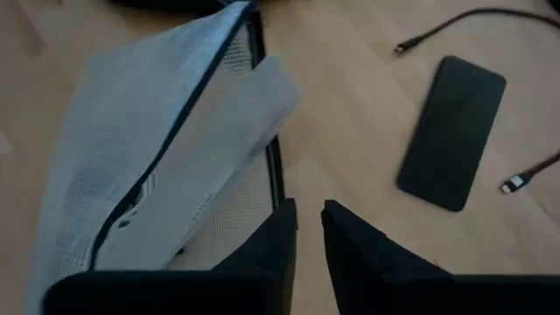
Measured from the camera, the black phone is 313 millimeters away.
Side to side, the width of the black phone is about 77 millimeters.
